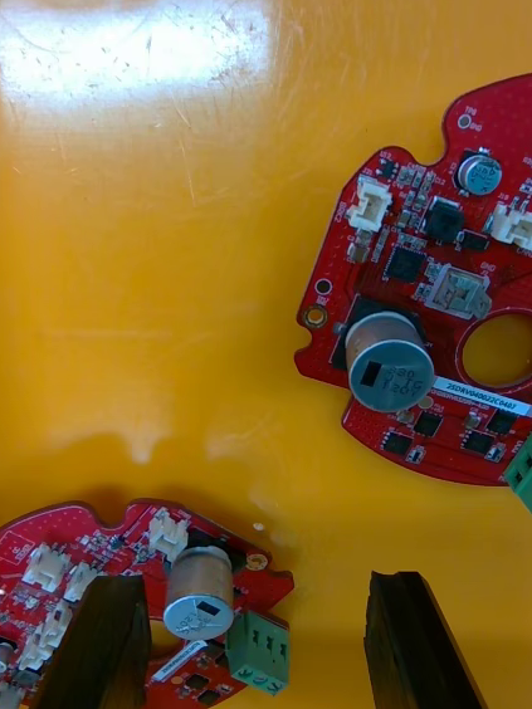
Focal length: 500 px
the point at (245,399) distance to camera (inches): 4.7
Euclidean the point at (356,366)–the point at (332,257) (inches): 0.9
the point at (332,257) depth (from camera) (inches): 4.0
distance between the point at (34,169) and the point at (245,399) (inches): 2.7
the point at (420,420) camera depth (inches): 4.5
distant one of the point at (66,104), the point at (250,643): point at (250,643)
the point at (356,366) range from camera (inches): 3.7
real distance the point at (250,643) to the point at (66,104) (inches): 5.4
